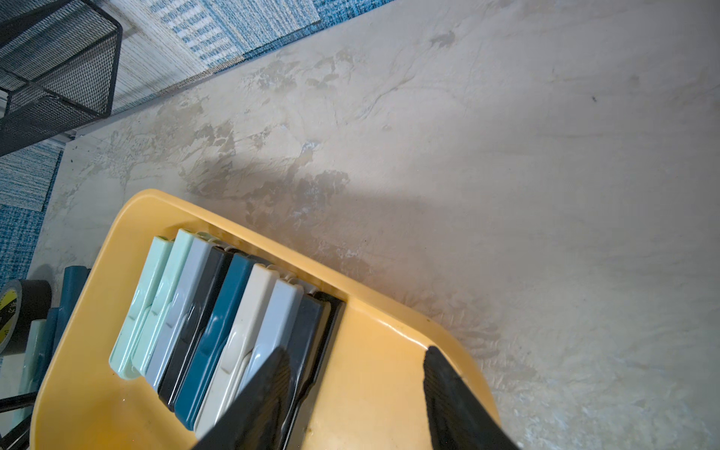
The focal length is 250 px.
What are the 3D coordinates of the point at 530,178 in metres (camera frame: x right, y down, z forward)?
(0.129, -0.031, 0.187)

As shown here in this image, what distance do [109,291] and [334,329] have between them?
0.248 m

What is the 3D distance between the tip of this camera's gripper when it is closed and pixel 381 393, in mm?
119

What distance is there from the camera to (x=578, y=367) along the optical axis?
0.155 m

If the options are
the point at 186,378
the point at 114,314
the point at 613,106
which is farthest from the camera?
the point at 114,314

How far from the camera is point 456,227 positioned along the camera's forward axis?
7.83 inches

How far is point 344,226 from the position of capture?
0.774 feet

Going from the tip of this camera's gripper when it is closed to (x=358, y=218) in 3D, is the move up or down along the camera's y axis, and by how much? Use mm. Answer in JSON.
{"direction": "up", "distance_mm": 55}

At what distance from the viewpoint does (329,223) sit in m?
0.243

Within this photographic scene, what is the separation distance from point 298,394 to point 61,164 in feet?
2.275

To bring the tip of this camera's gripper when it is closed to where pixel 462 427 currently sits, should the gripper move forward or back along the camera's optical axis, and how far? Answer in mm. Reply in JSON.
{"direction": "back", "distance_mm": 31}

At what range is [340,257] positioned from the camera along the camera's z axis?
0.757ft

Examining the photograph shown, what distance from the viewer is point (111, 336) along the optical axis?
0.272 metres

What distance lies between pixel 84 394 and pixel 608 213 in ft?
1.607

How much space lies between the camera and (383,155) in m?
0.237

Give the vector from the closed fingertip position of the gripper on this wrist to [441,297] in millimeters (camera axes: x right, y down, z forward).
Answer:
(64, 2, 97)

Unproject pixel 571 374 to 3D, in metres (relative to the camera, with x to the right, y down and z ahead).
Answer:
(0.133, 0.087, 0.155)

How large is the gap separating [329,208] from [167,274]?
0.578 feet

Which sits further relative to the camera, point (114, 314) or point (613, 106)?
point (114, 314)

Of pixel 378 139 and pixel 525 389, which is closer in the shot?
pixel 525 389

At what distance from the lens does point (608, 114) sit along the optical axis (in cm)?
17.7

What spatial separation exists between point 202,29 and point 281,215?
0.279m

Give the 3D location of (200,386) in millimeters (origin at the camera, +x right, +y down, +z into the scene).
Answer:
(-130, 127, 210)

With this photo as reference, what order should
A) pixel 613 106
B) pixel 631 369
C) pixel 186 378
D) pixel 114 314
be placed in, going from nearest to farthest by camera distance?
1. pixel 631 369
2. pixel 613 106
3. pixel 186 378
4. pixel 114 314

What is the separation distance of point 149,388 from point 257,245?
243 mm

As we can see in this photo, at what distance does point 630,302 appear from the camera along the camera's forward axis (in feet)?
0.499

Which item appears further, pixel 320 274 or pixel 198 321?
pixel 198 321
